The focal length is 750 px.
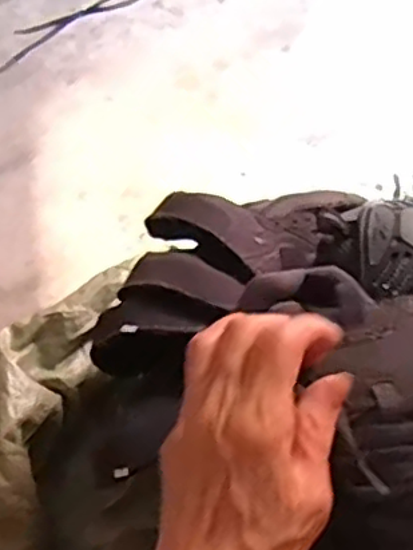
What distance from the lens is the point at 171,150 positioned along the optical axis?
106.9cm

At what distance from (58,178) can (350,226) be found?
0.593 m

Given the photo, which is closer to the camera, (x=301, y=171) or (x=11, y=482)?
(x=11, y=482)

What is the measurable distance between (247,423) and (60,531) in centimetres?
46.7

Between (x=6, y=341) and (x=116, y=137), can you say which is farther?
(x=116, y=137)

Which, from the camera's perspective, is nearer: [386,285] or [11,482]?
[386,285]

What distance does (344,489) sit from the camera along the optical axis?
32.7cm

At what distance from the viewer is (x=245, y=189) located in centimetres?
103.5

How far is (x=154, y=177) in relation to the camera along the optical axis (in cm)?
104.2

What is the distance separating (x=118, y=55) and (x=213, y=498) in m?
0.988

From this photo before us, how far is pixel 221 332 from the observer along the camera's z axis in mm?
335

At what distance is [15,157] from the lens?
108.5 cm

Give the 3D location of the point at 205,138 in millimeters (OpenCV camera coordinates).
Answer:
(-2, -190, 1076)

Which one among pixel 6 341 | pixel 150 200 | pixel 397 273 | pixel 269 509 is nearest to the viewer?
pixel 269 509

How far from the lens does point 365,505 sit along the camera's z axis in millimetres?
323

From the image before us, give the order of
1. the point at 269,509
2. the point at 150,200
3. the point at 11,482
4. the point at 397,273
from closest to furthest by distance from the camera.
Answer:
the point at 269,509, the point at 397,273, the point at 11,482, the point at 150,200

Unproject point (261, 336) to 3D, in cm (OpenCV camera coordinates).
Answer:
(2.3, 2.6, 32.0)

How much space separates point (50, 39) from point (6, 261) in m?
0.433

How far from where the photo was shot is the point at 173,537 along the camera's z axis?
30.1cm

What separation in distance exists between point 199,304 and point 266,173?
1.927 feet

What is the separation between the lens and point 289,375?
0.305 metres

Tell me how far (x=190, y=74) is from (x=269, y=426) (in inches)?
36.26

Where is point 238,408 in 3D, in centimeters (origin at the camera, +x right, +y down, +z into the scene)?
(1.3, 5.4, 29.9)
